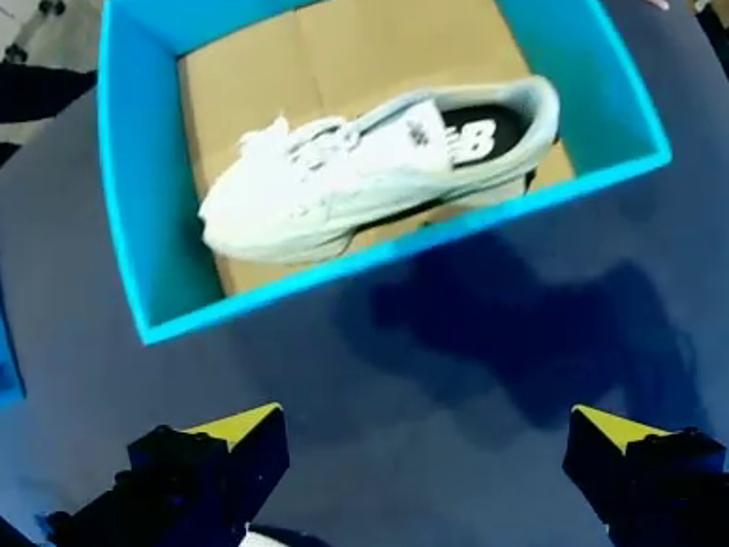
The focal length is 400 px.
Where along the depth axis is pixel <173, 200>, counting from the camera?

The camera is 12.5 inches from pixel <173, 200>.

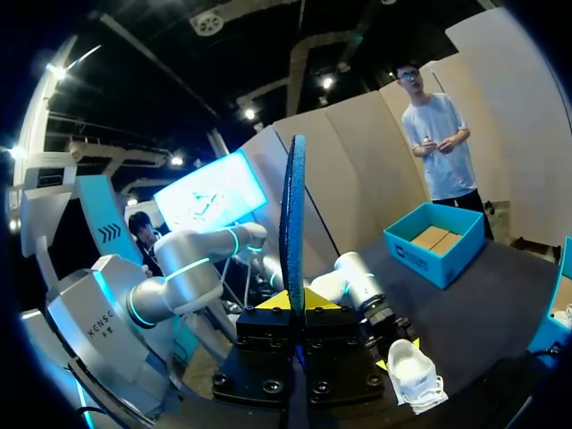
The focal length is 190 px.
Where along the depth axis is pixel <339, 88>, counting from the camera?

The camera is 162.3 inches from pixel <339, 88>.

